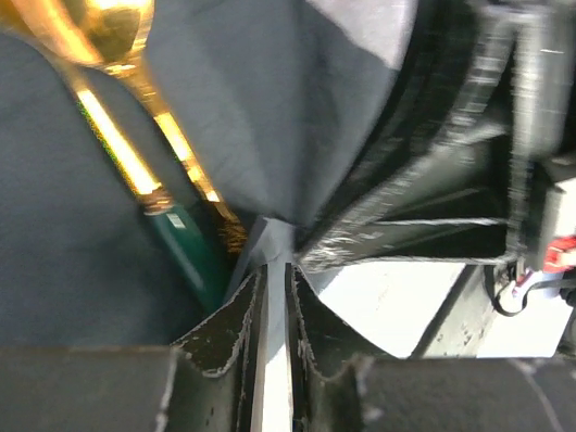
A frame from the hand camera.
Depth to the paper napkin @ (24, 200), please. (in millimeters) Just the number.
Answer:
105
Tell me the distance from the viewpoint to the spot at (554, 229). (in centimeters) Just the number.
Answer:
12.8
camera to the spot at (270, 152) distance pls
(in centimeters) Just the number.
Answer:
16.4
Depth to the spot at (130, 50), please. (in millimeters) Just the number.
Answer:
112
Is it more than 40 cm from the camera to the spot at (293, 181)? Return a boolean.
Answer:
false
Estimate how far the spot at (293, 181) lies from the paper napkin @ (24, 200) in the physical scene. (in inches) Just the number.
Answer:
3.9
